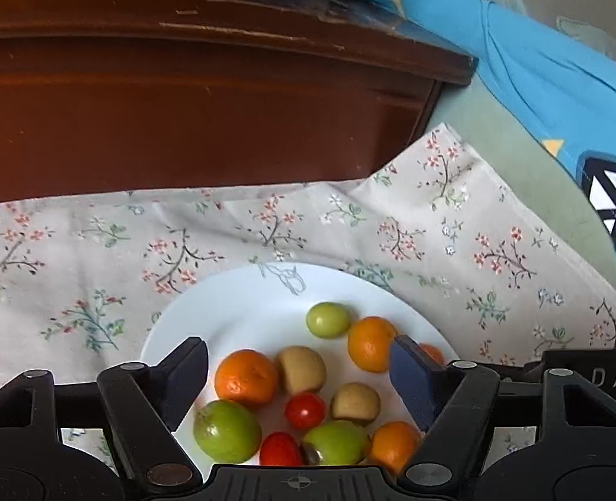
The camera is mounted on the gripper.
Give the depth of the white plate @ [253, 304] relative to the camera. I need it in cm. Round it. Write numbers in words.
Twenty-eight centimetres.
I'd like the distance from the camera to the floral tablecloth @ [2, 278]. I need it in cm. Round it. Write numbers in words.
Twenty-three centimetres.
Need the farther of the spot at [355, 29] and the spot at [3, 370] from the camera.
The spot at [355, 29].
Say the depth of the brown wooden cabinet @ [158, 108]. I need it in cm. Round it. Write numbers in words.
Twenty-eight centimetres.
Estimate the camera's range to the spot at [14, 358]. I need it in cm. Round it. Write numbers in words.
Twenty centimetres.
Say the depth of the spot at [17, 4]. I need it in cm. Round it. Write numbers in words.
Seventeen centimetres.
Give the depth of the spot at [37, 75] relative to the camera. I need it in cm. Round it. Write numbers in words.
Twenty-two centimetres.
